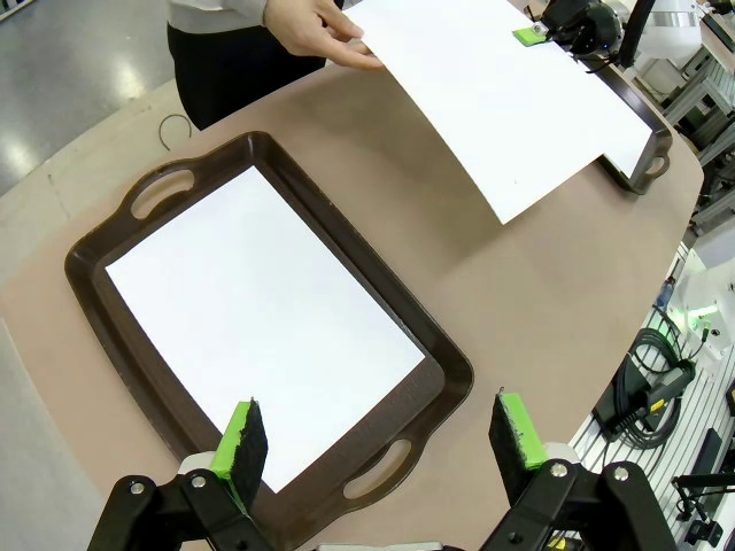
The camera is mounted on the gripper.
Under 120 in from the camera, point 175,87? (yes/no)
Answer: Yes
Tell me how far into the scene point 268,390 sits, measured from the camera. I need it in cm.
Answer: 39.4 cm
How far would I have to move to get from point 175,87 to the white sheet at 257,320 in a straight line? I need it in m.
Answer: 1.537 m
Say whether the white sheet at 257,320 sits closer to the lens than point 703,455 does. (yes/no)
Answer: Yes
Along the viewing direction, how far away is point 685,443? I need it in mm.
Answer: 640 mm
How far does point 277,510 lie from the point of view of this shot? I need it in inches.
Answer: 14.1 in
